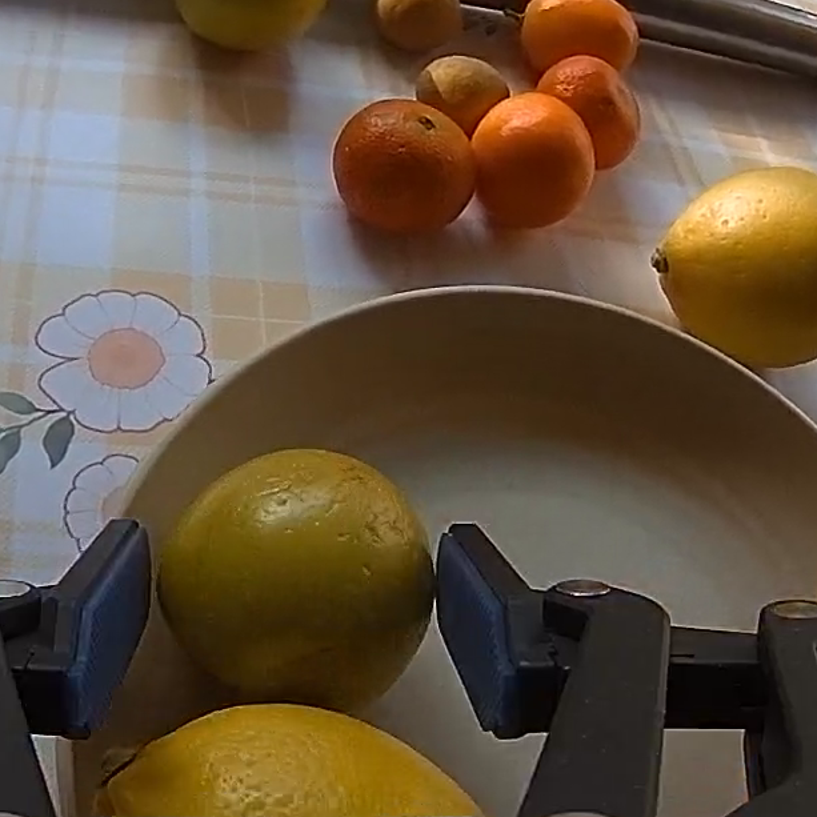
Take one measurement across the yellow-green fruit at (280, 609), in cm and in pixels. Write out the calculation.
True size ≈ 4.0 cm
Edges: (228, 685), (377, 470)
Size in the image = √((377 − 228)² + (685 − 470)²) = 262 px
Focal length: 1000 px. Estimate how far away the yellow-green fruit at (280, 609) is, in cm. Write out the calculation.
Distance = focal length × true size ÷ size in the image = 1000 × 4.0 ÷ 262 = 15.3 cm
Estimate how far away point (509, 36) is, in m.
0.34
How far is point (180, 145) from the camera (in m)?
0.27
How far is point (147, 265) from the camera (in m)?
0.24
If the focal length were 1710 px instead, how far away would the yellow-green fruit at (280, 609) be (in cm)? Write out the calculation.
Distance = focal length × true size ÷ size in the image = 1710 × 4.0 ÷ 262 = 26.1 cm
